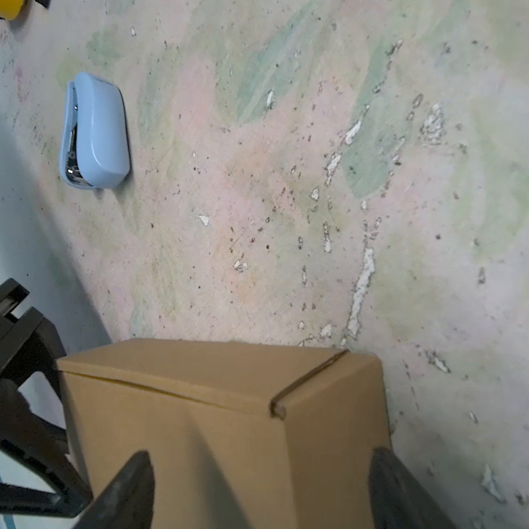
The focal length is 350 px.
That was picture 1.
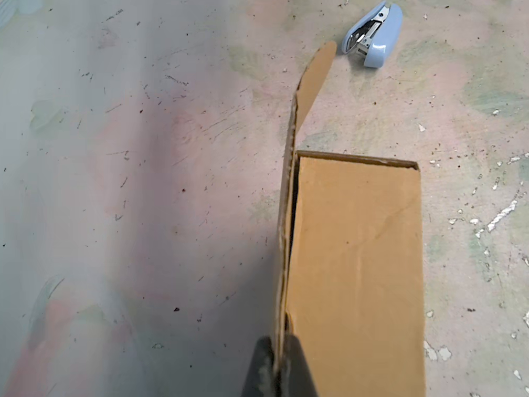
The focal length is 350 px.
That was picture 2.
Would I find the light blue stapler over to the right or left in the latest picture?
right
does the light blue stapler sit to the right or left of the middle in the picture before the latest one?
left
